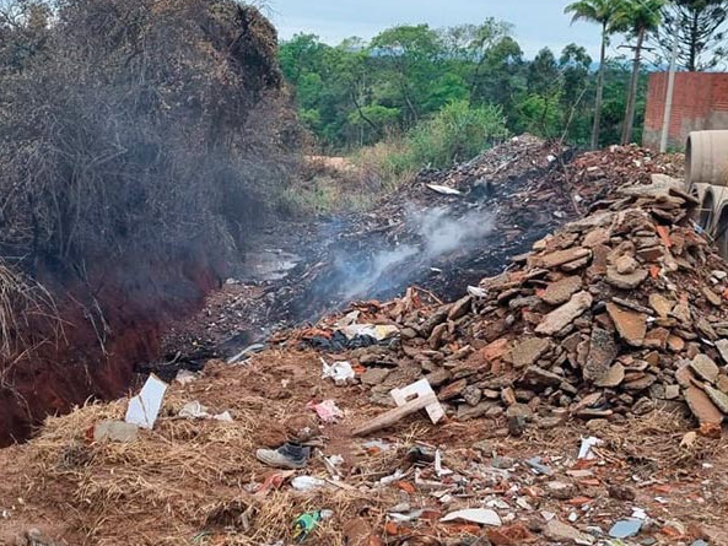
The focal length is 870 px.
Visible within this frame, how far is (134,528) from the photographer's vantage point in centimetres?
450

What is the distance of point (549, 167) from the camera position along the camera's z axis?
14.8 m

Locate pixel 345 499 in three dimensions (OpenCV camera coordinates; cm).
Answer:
(-10, 125, 467)

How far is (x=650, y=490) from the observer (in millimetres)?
4905

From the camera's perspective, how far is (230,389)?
23.5ft

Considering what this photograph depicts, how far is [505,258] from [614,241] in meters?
2.81

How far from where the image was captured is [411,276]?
1066 centimetres

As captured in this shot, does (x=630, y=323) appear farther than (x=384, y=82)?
No

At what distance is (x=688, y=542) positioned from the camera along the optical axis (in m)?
4.22

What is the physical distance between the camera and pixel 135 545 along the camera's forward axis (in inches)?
171

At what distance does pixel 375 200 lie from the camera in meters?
17.4

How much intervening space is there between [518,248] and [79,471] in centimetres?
678

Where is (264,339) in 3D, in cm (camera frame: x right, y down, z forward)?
(-115, 78, 1000)

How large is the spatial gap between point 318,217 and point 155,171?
6612 millimetres

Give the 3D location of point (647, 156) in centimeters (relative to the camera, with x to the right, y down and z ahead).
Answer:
(506, -206, 1578)

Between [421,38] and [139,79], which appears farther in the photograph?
[421,38]

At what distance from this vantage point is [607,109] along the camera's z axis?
26.5 m

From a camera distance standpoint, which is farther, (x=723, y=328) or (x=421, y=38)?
(x=421, y=38)

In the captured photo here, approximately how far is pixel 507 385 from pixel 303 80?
80.2 ft

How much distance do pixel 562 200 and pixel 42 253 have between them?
7.13 meters

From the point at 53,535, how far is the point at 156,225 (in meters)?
6.81

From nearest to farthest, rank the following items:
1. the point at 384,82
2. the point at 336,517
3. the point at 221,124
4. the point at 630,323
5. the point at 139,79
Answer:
the point at 336,517 → the point at 630,323 → the point at 139,79 → the point at 221,124 → the point at 384,82

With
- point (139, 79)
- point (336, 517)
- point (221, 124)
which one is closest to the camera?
point (336, 517)
